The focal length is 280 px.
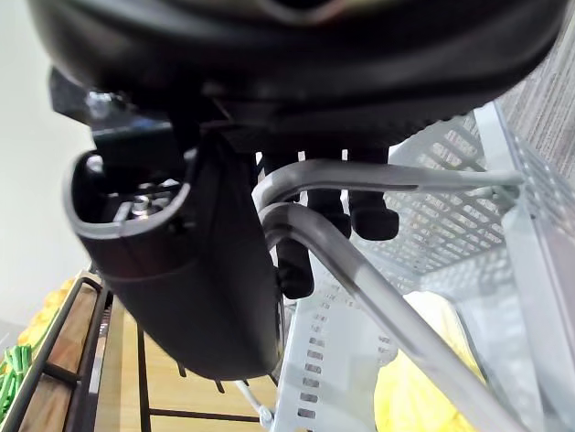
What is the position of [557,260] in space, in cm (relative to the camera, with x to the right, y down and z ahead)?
(13.6, 2.2, 13.7)

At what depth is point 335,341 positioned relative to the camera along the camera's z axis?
1.065 feet

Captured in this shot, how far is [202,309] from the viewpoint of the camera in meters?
0.06

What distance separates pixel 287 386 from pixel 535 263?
244 millimetres

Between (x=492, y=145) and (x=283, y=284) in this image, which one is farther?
(x=492, y=145)

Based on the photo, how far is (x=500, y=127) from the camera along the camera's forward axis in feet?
0.57

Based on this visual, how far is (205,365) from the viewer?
0.254ft

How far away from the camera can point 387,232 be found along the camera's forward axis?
134 millimetres

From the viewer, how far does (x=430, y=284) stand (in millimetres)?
361

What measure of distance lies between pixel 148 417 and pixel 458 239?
0.57 m

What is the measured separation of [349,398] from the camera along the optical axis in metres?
0.30

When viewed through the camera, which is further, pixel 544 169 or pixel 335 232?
pixel 544 169

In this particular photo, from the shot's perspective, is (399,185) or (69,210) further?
(399,185)

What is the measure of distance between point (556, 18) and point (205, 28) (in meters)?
0.06

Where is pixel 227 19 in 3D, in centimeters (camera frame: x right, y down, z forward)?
(-0.9, -2.9, 4.1)

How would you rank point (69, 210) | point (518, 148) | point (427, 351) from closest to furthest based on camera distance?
1. point (69, 210)
2. point (427, 351)
3. point (518, 148)

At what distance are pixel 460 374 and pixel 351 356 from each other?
26.3 centimetres

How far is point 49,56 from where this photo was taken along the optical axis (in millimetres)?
49

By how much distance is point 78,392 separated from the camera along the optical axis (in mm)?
442

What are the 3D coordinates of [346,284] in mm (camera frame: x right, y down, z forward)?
(19, 22, 92)

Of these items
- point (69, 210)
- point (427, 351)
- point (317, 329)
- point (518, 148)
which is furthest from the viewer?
point (317, 329)

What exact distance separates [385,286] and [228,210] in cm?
5.8
